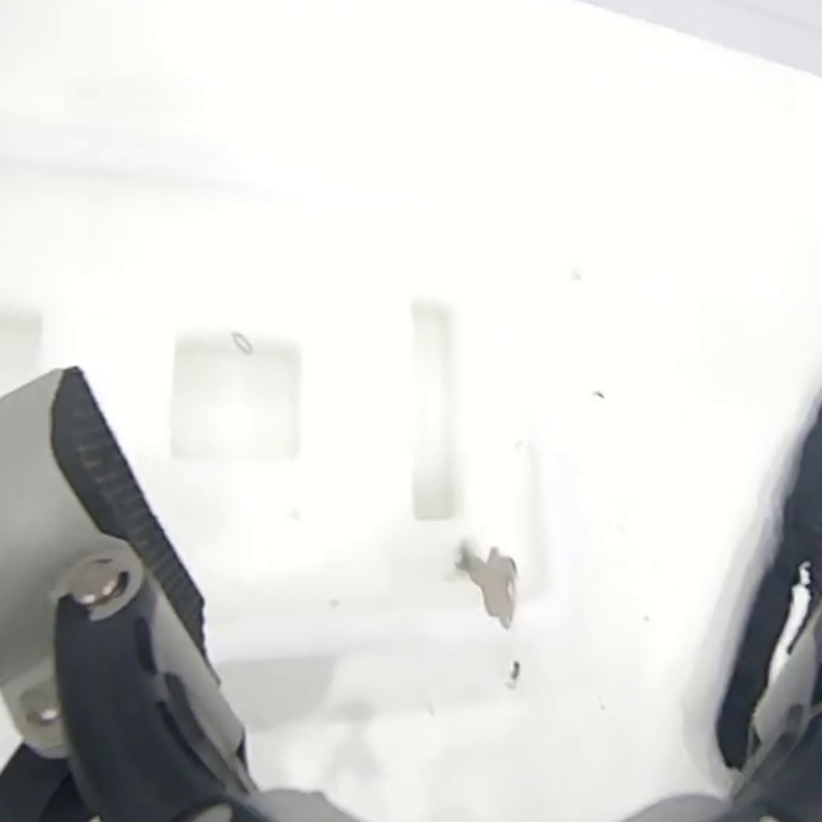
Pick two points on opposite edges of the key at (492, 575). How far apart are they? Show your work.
Physical span ≈ 3.9 cm
Edges: (468, 541), (516, 608)
Span in pixels = √((516 − 468)² + (608 − 541)²) = 82 px
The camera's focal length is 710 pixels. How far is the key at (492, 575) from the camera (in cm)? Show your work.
Distance = focal length × physical span ÷ span in pixels = 710 × 3.9 ÷ 82 = 33.8 cm
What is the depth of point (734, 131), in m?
0.452
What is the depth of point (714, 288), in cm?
41.9
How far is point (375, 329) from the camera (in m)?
0.329
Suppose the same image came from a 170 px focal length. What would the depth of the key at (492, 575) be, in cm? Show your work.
Distance = focal length × physical span ÷ span in pixels = 170 × 3.9 ÷ 82 = 8.1 cm
